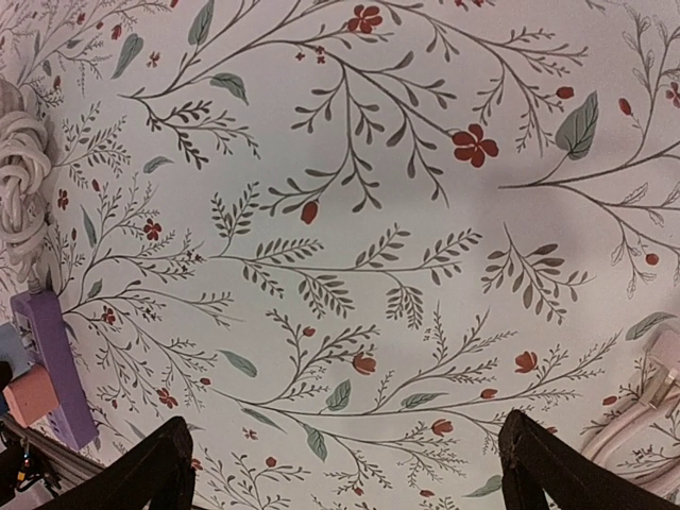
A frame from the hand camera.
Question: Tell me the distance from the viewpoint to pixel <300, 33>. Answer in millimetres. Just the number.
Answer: 150

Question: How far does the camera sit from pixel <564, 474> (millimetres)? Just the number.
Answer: 57

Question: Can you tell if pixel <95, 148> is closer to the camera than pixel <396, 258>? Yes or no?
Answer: No.

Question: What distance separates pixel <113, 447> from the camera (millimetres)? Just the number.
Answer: 276

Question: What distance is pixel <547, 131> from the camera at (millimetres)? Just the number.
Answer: 132

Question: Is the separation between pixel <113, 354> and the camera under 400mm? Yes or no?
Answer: Yes.

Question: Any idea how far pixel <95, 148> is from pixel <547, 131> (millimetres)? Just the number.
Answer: 263

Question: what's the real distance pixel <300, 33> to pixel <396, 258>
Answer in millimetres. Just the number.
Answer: 116

